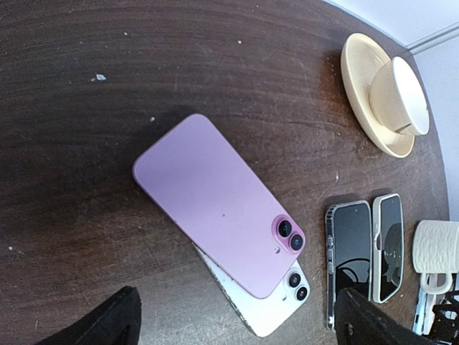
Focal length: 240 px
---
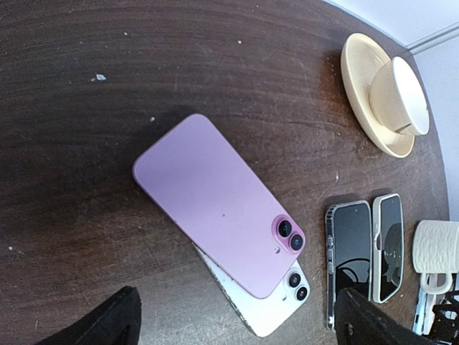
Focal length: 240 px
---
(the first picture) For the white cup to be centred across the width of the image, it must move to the left.
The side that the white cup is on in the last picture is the right.
